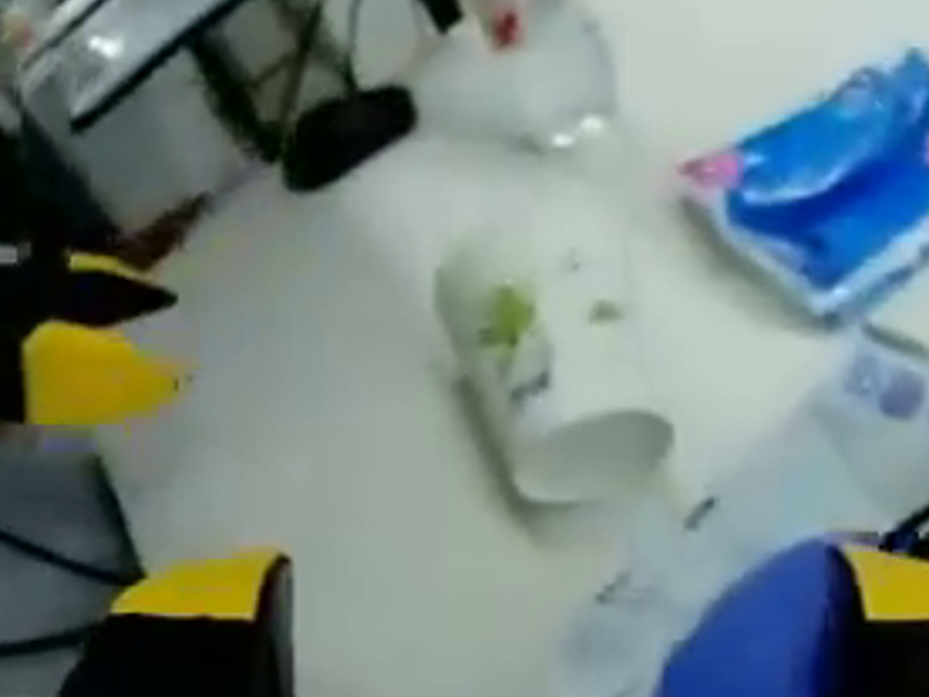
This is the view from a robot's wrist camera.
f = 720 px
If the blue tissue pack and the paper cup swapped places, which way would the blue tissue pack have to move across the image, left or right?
left
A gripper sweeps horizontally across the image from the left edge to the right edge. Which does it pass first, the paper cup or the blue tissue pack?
the paper cup
